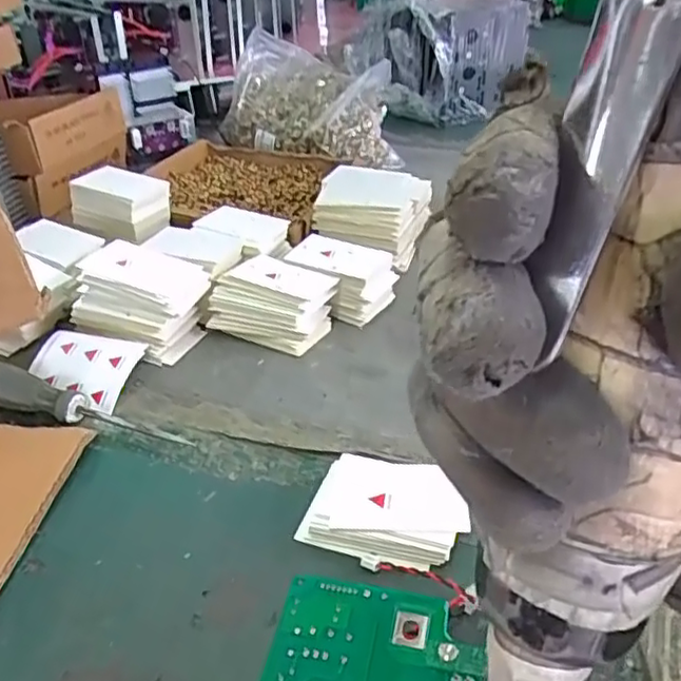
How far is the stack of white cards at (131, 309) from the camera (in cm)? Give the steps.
Endpoints: (77, 278), (199, 320)
True size ≈ 10.9 cm
Size in the image = √((199 - 77)² + (320 - 278)²) = 129 px
Focal length ≈ 680 px
Depth = focal length × true size / size in the image = 680 × 10.9 / 129 = 57.5 cm
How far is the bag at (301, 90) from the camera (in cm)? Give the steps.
Endpoints: (220, 131), (401, 159)
True size ≈ 24.3 cm
Size in the image = √((401 - 220)² + (159 - 131)²) = 183 px
Depth = focal length × true size / size in the image = 680 × 24.3 / 183 = 90.3 cm
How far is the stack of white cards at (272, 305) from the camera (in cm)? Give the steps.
Endpoints: (213, 286), (331, 325)
True size ≈ 10.8 cm
Size in the image = √((331 - 213)² + (325 - 286)²) = 124 px
Depth = focal length × true size / size in the image = 680 × 10.8 / 124 = 59.2 cm
